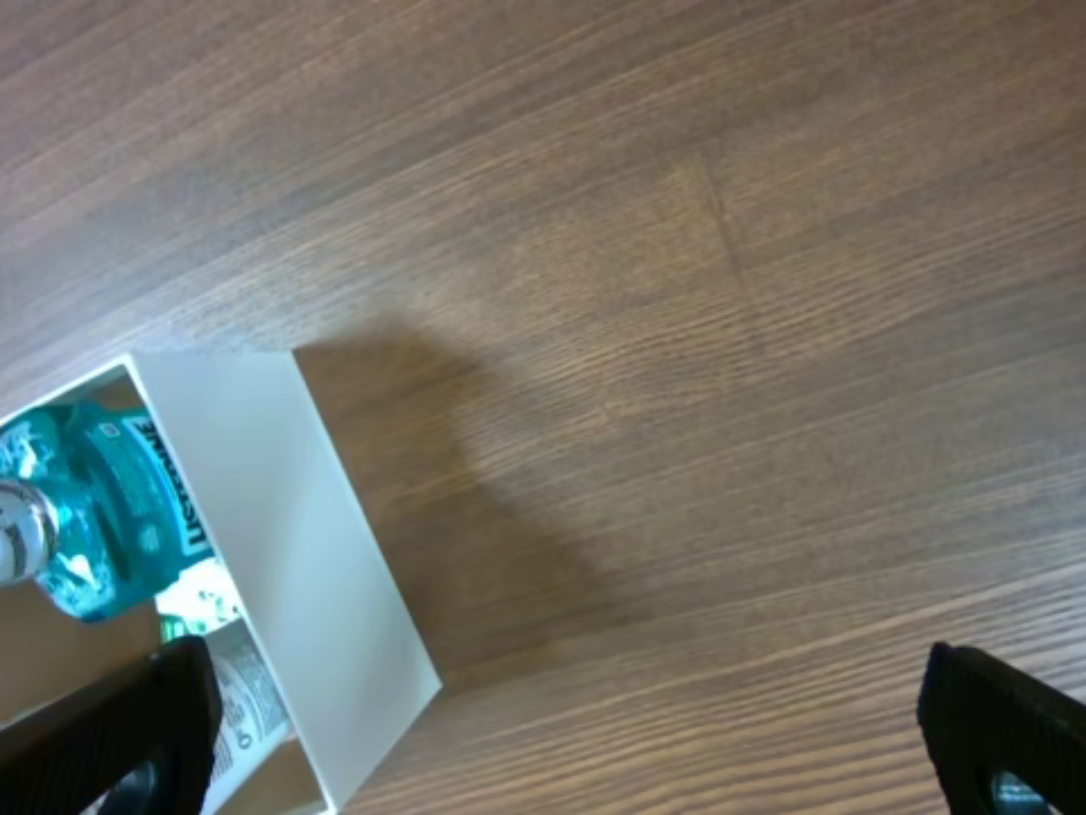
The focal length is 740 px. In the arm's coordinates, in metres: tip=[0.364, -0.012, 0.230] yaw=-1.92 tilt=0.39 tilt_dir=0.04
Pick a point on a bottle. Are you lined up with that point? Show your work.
Bottle: at (80, 521)
Where the gripper would land: (676, 446)
Gap right in the picture ≈ -0.184 m
Gap up in the picture ≈ -0.012 m
Picture right, in the arm's axes = (cos(yaw), sin(yaw)) = (cos(-1.92), sin(-1.92)) = (-0.342, -0.940)
Picture up, in the arm's axes = (-sin(yaw), cos(yaw)) = (0.940, -0.342)
Move = gap right × picture right + gap up × picture up = -0.184 × (-0.342, -0.940) + (-0.012) × (0.940, -0.342) = (0.052, 0.177) m
New position = tip + move = (0.364, -0.012) + (0.052, 0.177) = (0.416, 0.165) m
Length of the move = √(0.052² + 0.177²) = 0.184 m
Lined up (within 0.02 m)? 0.184 ≥ 0.02, so no
